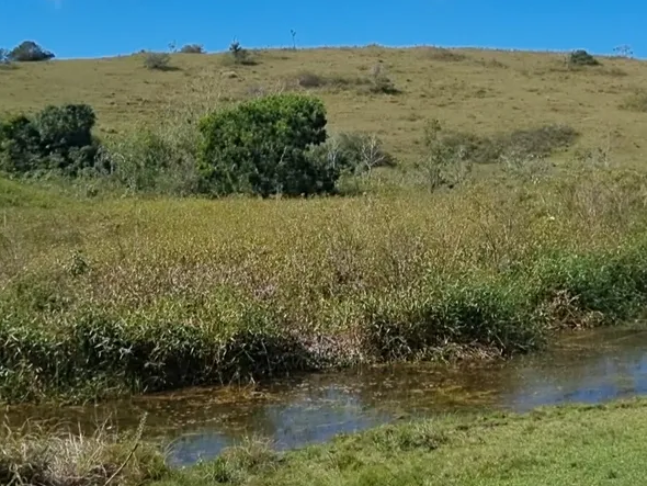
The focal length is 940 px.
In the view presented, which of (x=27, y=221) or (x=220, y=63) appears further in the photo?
(x=220, y=63)

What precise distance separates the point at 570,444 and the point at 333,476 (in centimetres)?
270

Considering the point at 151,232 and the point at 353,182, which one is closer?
the point at 151,232

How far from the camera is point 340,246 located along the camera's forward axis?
19.6m

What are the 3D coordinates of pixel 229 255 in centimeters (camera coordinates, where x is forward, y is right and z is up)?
(1922, -191, -25)

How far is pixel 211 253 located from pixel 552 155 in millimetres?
31861

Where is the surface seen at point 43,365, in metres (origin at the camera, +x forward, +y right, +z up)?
(14.52, -4.35, -1.91)

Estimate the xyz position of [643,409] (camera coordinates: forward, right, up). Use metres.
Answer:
(12.56, 4.23, -2.21)

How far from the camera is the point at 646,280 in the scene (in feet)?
71.1

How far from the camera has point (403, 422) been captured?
1274 centimetres

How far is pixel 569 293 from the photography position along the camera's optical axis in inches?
782

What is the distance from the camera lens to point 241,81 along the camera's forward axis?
63.8m

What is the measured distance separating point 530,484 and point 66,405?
785 centimetres

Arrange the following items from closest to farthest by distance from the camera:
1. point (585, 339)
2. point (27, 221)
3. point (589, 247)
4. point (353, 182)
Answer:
point (585, 339), point (589, 247), point (27, 221), point (353, 182)

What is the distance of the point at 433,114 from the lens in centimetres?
5746

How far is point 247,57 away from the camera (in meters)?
72.9

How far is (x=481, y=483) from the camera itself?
30.3ft

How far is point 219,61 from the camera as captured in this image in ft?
235

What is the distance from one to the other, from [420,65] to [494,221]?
5245cm

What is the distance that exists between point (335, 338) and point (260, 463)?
232 inches

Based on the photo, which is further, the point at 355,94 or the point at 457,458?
the point at 355,94

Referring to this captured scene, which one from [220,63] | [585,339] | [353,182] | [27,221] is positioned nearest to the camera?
[585,339]

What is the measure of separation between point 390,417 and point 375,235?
705 cm
